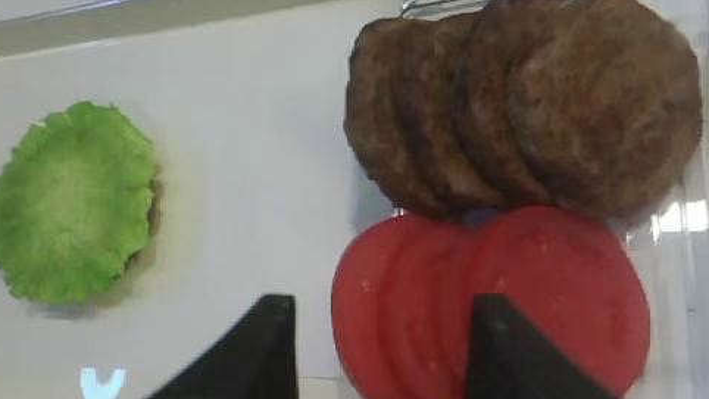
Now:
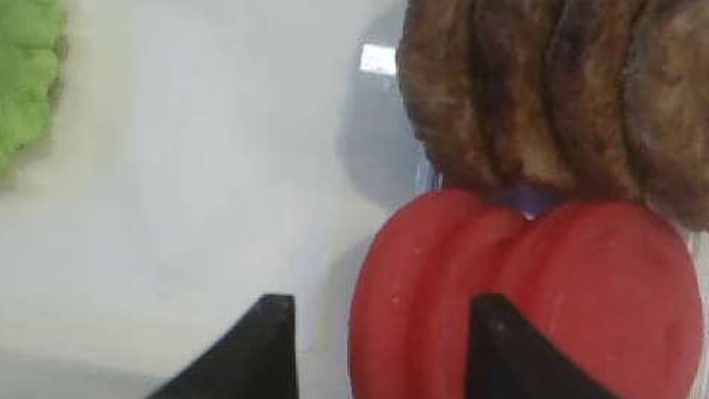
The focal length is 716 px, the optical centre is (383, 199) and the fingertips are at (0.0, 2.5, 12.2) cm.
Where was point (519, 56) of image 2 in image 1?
[426, 109]
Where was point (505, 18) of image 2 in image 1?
[411, 86]
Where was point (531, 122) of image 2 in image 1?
[449, 155]
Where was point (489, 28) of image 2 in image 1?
[402, 96]
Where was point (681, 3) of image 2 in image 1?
[533, 52]
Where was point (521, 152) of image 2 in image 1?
[446, 176]
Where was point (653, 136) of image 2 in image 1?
[536, 146]
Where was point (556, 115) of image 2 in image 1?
[467, 148]
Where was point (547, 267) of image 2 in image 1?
[480, 258]
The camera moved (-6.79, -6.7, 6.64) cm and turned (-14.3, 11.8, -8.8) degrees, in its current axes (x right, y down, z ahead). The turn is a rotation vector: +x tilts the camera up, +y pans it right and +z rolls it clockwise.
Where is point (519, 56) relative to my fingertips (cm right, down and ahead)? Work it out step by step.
In image 1: (426, 109)
Lens distortion: small
With the camera's turn undone = (426, 109) rotated by (14.3, -11.8, 8.8) degrees = (304, -87)
Shift in x = 304 − 519 = -215 px
Pixels from centre = 304 − 383 = -79 px
Depth = (focal length × move right − pixels from centre × move ahead) ÷ shift = (716 × (-6.79) − (-79) × 6.64) ÷ (-215) = (-4861.64 − (-524.56)) ÷ (-215) = -4337.08 ÷ (-215) = 20.2 cm
Right of the camera = (x − centre x) × depth ÷ focal length = (519 − 383) × 20.2 ÷ 716 = 3.8 cm
Down from the camera = (y − centre y) × depth ÷ focal length = (56 − 199) × 20.2 ÷ 716 = -4.0 cm
From the fingertips = (right, down, depth) − fingertips = (3.8, -4.0, 20.2) − (0.0, 2.5, 12.2) = (3.8, -6.5, 8.0) cm
If I closed now, would that point be between the fingertips? no
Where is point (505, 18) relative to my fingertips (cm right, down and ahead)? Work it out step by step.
In image 1: (411, 86)
Lens distortion: small
With the camera's turn undone = (411, 86) rotated by (14.3, -11.8, 8.8) degrees = (292, -117)
Shift in x = 292 − 505 = -213 px
Pixels from centre = 292 − 383 = -91 px
Depth = (focal length × move right − pixels from centre × move ahead) ÷ shift = (716 × (-6.79) − (-91) × 6.64) ÷ (-213) = (-4861.64 − (-604.24)) ÷ (-213) = -4257.4 ÷ (-213) = 20.0 cm
Right of the camera = (x − centre x) × depth ÷ focal length = (505 − 383) × 20.0 ÷ 716 = 3.4 cm
Down from the camera = (y − centre y) × depth ÷ focal length = (18 − 199) × 20.0 ÷ 716 = -5.1 cm
From the fingertips = (right, down, depth) − fingertips = (3.4, -5.1, 20.0) − (0.0, 2.5, 12.2) = (3.4, -7.6, 7.8) cm
If I closed now, would that point be between the fingertips? no
